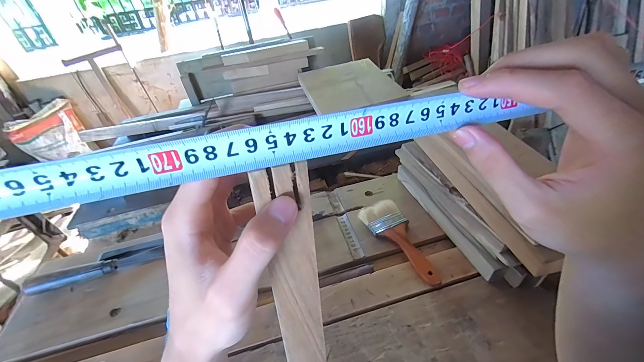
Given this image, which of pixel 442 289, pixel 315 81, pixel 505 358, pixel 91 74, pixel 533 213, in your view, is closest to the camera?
pixel 533 213

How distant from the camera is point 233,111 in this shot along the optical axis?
1.070 m

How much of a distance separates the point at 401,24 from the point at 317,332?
104.63 inches

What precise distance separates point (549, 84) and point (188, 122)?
3.658ft

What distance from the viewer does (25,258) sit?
168.2cm

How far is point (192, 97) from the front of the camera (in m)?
1.167

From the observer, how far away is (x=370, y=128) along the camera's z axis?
0.155 meters

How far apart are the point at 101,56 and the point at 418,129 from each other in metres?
2.777

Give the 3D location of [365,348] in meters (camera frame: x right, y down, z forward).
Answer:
(0.060, 0.228, 0.382)

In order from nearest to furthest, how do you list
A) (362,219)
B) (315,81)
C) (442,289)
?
(442,289)
(362,219)
(315,81)

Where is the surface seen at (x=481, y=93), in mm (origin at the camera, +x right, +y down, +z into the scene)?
(84, -46, 147)

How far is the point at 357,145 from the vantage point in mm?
154

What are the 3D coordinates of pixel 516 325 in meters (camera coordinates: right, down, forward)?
(0.264, 0.197, 0.380)

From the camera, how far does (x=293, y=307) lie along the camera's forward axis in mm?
188

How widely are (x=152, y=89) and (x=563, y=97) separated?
2785 mm

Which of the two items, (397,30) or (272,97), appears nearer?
(272,97)

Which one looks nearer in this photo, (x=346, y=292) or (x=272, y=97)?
(x=346, y=292)

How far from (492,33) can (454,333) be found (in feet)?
7.982

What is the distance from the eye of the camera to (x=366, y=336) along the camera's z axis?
15.48 inches

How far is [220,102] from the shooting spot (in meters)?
1.074

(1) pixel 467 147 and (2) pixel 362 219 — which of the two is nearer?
(1) pixel 467 147

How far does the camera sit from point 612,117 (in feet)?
0.420

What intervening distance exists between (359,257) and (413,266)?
9.0 cm
